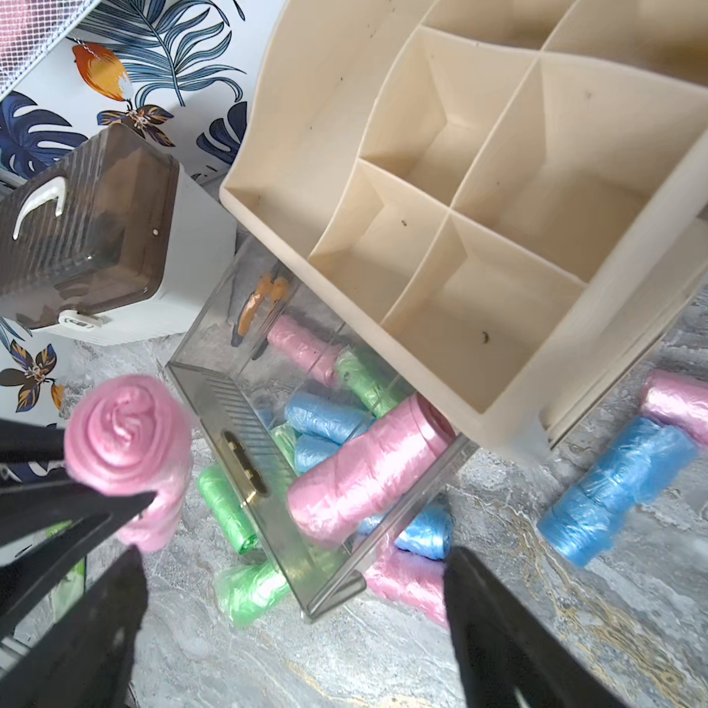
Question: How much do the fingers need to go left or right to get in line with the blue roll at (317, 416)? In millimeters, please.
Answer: right: 17 mm

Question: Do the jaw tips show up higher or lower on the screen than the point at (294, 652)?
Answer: higher

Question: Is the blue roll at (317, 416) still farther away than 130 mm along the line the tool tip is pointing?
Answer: yes

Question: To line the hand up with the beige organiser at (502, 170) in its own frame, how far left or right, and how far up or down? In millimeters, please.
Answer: right: 76 mm; up: 76 mm

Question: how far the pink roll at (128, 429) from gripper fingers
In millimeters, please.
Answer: around 64 mm

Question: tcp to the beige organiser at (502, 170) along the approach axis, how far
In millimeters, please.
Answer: around 101 mm

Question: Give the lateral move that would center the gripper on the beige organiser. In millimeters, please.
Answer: right: 76 mm

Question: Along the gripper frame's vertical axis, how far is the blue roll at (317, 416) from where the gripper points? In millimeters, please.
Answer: down: 165 mm

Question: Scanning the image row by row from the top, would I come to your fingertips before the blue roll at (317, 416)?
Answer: no

